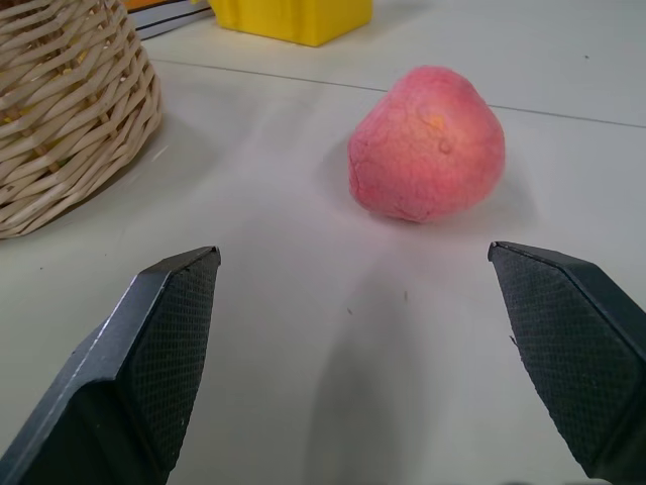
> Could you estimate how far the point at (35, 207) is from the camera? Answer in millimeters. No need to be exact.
185 millimetres
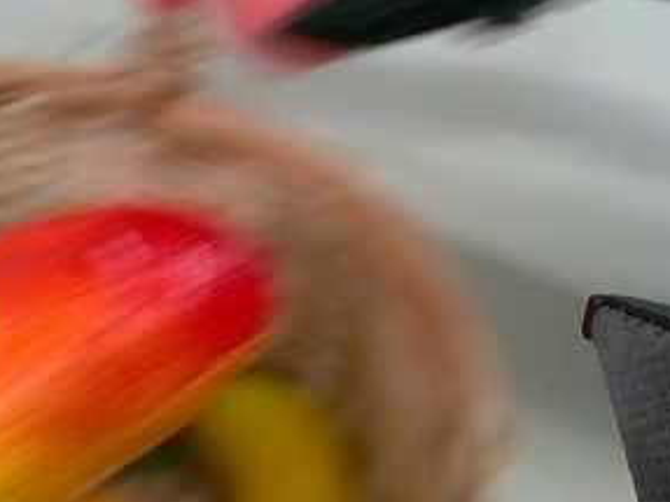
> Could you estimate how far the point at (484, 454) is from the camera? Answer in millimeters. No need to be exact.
153 millimetres
